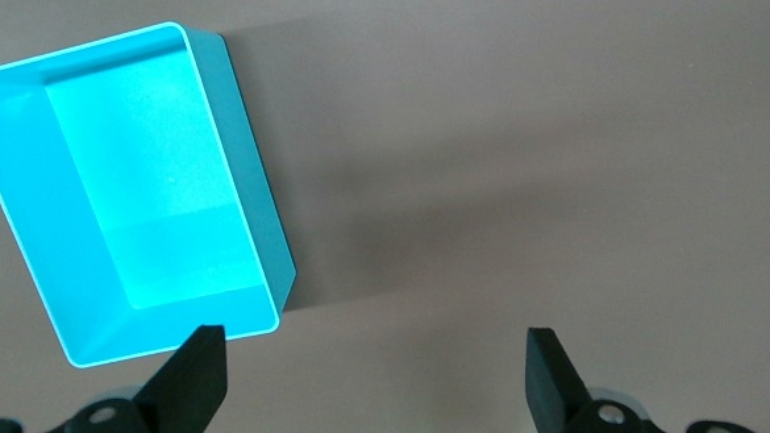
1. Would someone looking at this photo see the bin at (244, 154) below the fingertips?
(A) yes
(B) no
B
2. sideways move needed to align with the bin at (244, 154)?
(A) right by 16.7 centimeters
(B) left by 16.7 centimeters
B
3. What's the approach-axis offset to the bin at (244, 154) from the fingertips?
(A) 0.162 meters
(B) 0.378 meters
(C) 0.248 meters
B
